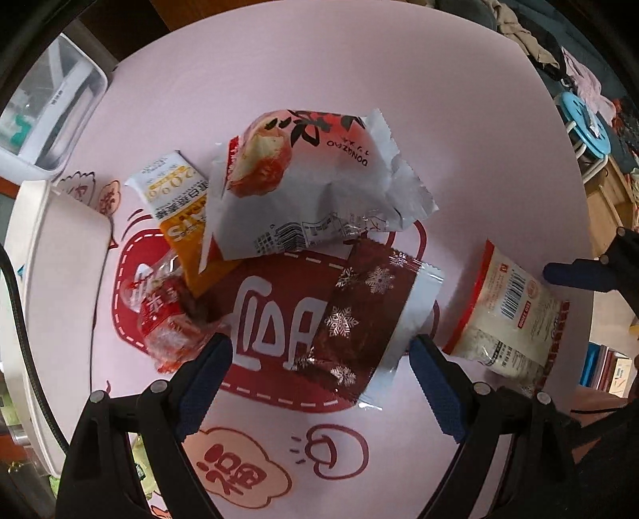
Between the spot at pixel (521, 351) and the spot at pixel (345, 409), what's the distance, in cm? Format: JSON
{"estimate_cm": 10.8}
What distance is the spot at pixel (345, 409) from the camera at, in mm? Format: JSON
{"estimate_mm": 124}
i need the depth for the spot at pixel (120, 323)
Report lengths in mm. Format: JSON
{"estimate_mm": 153}
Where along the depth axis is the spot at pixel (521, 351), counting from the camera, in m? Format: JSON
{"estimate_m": 0.098}
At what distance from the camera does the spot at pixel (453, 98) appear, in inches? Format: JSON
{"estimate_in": 5.7}
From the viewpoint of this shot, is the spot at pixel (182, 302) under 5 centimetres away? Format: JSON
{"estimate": false}
